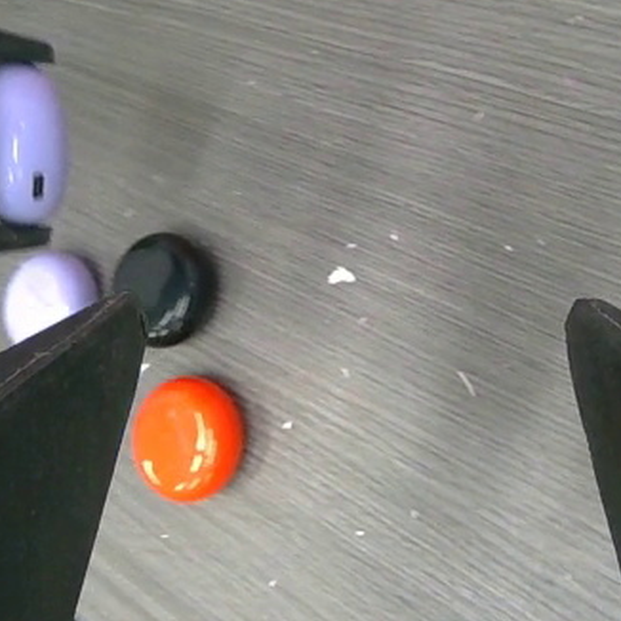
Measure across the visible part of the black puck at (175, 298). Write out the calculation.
Physical span ≈ 4.4 cm
Edges: (139, 242), (195, 329)
Span in pixels = √((195 - 139)² + (329 - 242)²) = 103 px
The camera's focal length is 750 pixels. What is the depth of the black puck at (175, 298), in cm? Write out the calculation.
Depth = focal length · physical span / span in pixels = 750 · 4.4 / 103 = 32.0 cm
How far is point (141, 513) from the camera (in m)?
0.322
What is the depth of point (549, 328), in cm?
25.8
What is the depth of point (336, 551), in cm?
28.1
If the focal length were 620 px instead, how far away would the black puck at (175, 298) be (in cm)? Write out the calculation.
Depth = focal length · physical span / span in pixels = 620 · 4.4 / 103 = 26.5 cm
